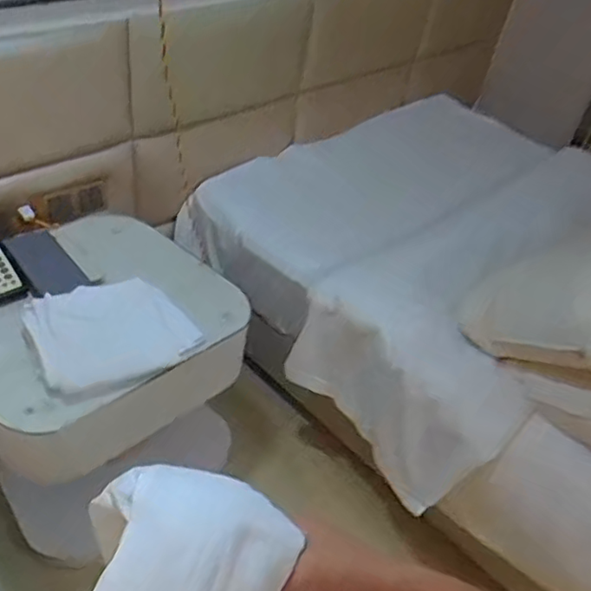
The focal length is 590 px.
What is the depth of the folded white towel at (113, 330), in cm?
123.9
